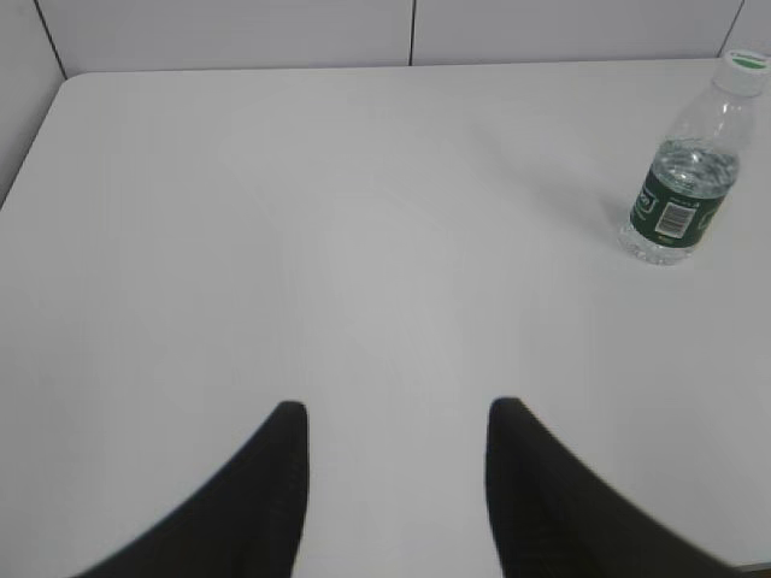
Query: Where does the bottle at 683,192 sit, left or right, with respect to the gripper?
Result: right
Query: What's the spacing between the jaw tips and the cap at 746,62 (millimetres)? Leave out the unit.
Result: 434
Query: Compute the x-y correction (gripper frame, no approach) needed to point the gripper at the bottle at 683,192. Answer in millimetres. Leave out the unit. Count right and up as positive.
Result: 226, -35
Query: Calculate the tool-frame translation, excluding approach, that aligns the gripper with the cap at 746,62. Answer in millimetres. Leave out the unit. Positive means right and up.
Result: 250, 61
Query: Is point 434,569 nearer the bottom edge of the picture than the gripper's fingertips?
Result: yes
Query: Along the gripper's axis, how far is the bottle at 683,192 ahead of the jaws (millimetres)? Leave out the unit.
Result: 356
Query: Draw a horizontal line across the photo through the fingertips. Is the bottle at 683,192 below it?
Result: no
